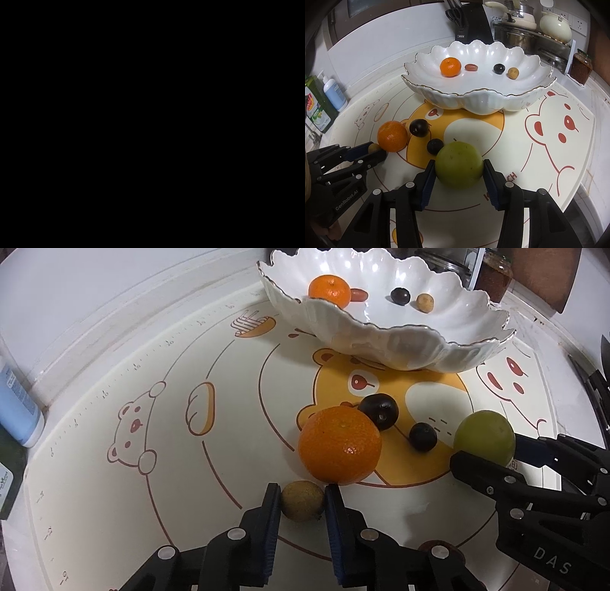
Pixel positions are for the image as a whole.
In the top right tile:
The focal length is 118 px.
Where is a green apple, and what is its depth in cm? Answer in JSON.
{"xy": [459, 164], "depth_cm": 9.3}
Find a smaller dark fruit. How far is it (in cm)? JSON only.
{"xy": [435, 146], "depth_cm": 14.0}
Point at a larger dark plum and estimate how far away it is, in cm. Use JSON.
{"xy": [419, 128], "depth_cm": 15.0}
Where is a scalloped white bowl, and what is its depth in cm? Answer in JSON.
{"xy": [476, 99], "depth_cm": 10.9}
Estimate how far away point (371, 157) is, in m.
0.116
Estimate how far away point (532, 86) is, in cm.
18.4
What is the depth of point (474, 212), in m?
0.101
